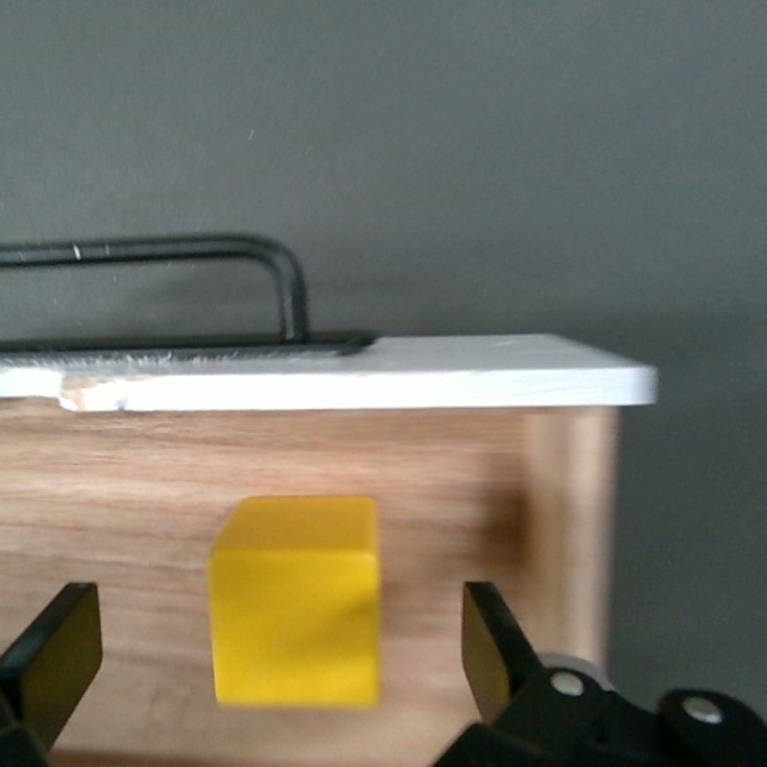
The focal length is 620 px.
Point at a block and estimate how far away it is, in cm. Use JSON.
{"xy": [296, 560], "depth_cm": 15.7}
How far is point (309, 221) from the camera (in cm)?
31.5
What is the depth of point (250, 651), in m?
0.162
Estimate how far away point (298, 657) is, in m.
0.161
